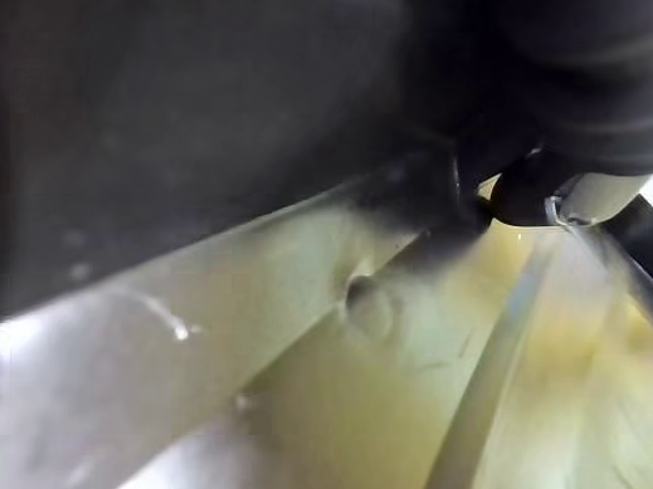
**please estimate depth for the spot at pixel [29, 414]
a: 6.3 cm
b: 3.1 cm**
a: 6.3 cm

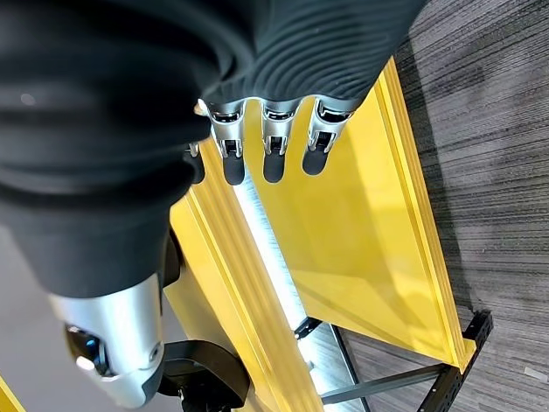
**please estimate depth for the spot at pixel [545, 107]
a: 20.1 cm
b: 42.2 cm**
b: 42.2 cm

